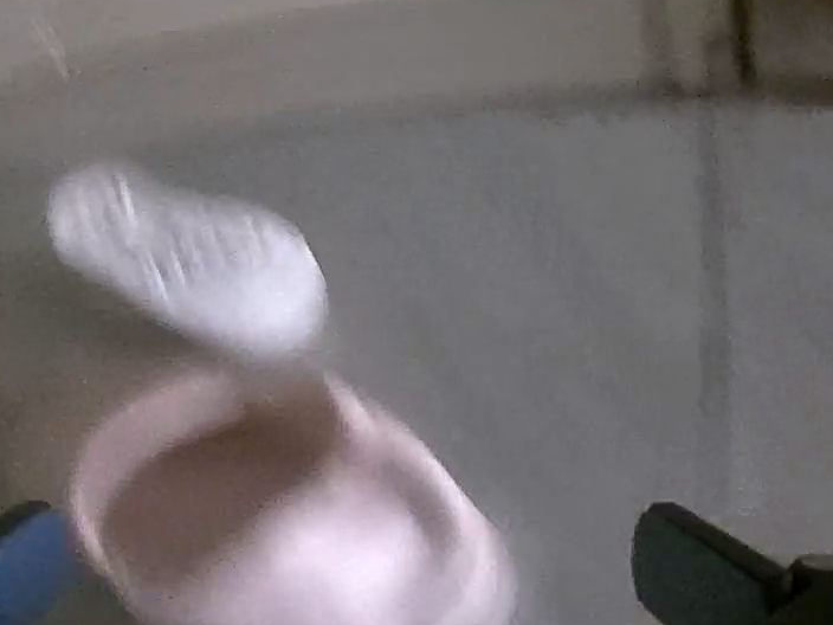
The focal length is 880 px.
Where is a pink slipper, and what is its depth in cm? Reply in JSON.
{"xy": [273, 527], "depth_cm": 27.0}
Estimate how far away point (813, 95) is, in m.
0.405
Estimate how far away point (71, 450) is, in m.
0.409
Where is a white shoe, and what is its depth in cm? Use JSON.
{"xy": [221, 270], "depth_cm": 39.6}
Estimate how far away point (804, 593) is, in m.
0.086
